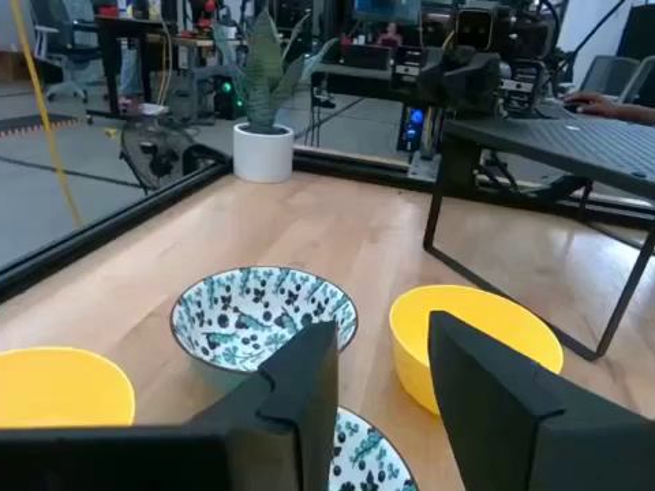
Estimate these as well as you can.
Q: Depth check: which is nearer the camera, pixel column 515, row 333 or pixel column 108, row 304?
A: Pixel column 515, row 333
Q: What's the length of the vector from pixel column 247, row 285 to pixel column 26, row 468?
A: ~303 mm
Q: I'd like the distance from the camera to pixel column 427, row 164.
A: ~786 mm
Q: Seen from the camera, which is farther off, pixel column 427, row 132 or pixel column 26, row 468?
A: Pixel column 427, row 132
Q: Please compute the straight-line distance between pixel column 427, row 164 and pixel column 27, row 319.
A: ~636 mm
